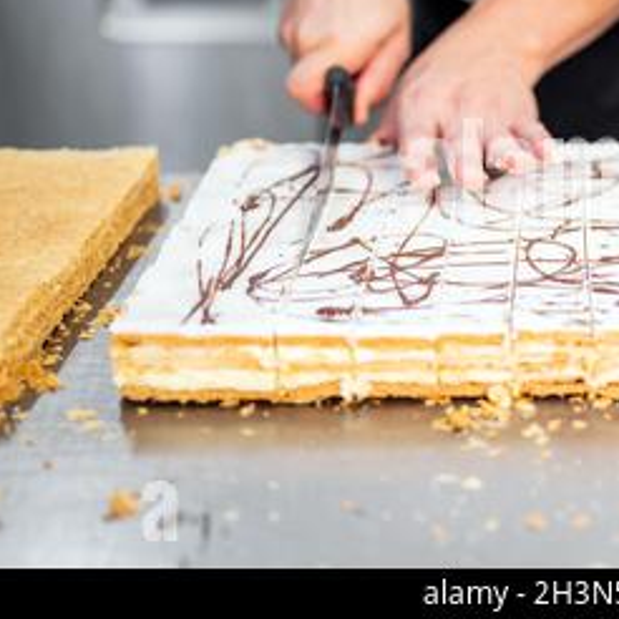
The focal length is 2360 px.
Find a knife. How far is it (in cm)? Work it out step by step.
Pixel: (328, 152)
Opposite edges: (295, 280), (343, 69)
Apparent span = sqrt((343 - 295)^2 + (280 - 69)^2) = 216 px
Real span: about 15.5 cm
Distance = focal length * real span / apparent span = 2360 * 15.5 / 216 = 169.4 cm
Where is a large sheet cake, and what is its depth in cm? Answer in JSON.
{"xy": [582, 285], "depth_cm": 145.7}
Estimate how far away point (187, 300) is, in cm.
144.1
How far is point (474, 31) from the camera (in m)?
1.691
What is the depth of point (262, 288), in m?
1.457
